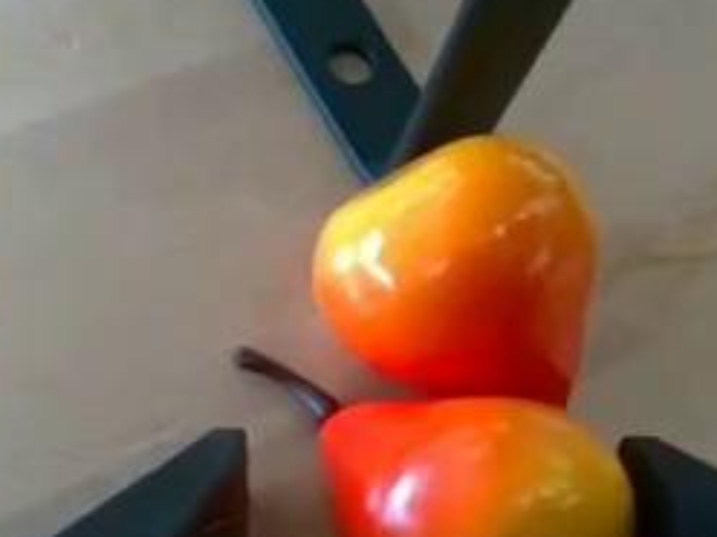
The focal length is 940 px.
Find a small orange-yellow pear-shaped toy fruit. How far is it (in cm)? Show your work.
Pixel: (455, 252)
Opposite edges: (317, 253), (594, 275)
Size in pixels = √((594 − 317)² + (275 − 253)²) = 278 px
True size ≈ 3.0 cm
Distance from the camera = focal length × true size / size in pixels = 940 × 3.0 / 278 = 10.1 cm
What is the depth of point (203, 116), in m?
0.12
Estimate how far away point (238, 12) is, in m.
0.13
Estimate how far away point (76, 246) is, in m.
0.12
